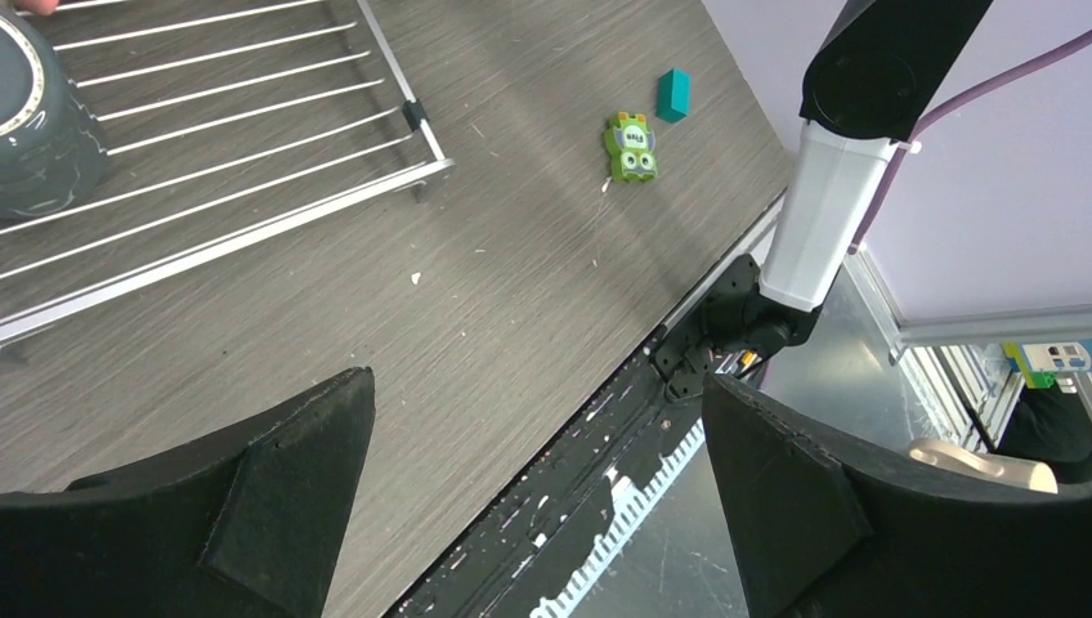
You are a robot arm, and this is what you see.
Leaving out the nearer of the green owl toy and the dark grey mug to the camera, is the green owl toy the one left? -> Yes
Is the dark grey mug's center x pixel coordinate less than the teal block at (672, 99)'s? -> Yes
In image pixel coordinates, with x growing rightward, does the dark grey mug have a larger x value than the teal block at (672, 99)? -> No
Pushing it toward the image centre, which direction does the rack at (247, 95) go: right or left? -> Right
